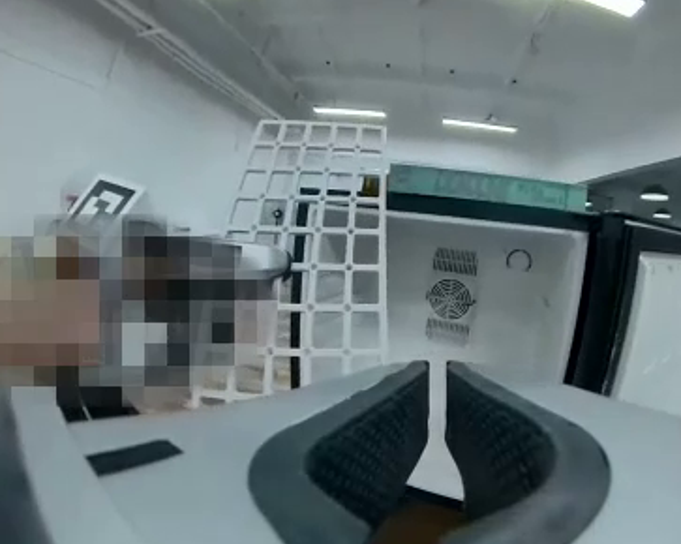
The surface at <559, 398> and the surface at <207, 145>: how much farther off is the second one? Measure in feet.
Roughly 12.7 feet.
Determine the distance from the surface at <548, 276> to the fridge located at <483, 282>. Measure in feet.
Roughly 0.4 feet.
